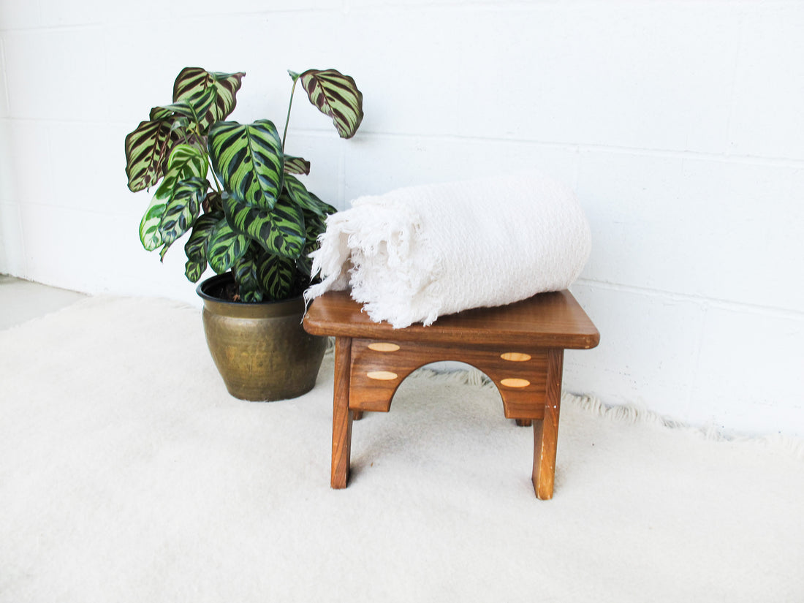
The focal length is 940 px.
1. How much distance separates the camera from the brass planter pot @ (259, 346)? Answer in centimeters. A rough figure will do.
Seen from the camera, the brass planter pot @ (259, 346) lies at a depth of 132 centimeters.
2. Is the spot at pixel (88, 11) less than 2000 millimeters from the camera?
yep
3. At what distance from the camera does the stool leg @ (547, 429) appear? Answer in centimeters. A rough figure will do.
The estimated depth of the stool leg @ (547, 429) from the camera is 112 centimeters.
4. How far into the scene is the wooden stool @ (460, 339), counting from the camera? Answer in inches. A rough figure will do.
Along the camera's viewing axis, the wooden stool @ (460, 339) is 42 inches out.
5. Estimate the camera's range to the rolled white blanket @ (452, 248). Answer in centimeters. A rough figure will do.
The depth of the rolled white blanket @ (452, 248) is 106 centimeters.
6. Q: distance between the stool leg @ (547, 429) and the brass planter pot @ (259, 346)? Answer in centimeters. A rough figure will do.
The actual distance between the stool leg @ (547, 429) and the brass planter pot @ (259, 346) is close to 43 centimeters.
